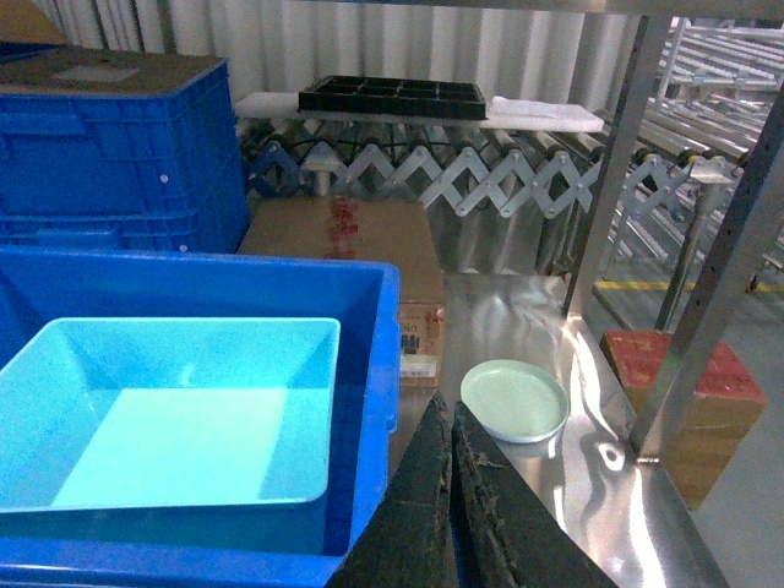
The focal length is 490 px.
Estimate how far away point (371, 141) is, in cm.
118.3
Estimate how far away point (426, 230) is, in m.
1.045
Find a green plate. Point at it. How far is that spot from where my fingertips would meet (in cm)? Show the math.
Where the fingertips would meet: pixel (441, 415), depth ≈ 10.1 cm
Green plate: pixel (515, 401), depth ≈ 88.4 cm
Forward = object depth - fingertip depth = 88.4 - 10.1 = 78.3 cm
Right of the fingertips ≈ 20.3 cm
Down from the fingertips ≈ 15.2 cm
Total distance = √(forward² + right² + down²) = √(78.3² + 20.3² + 15.2²) = 82.3 cm
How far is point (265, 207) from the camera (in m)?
1.114
